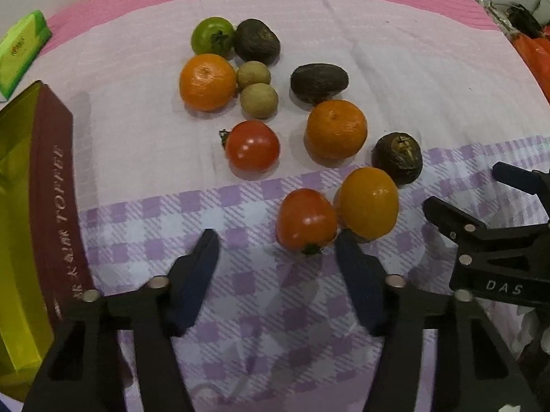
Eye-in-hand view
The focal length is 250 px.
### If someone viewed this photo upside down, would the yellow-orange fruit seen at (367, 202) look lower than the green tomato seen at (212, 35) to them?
No

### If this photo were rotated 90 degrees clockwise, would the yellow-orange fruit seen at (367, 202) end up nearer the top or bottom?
Bottom

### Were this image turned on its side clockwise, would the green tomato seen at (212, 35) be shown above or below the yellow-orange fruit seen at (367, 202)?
Above

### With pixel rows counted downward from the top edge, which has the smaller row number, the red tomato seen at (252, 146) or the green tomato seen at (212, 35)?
The green tomato

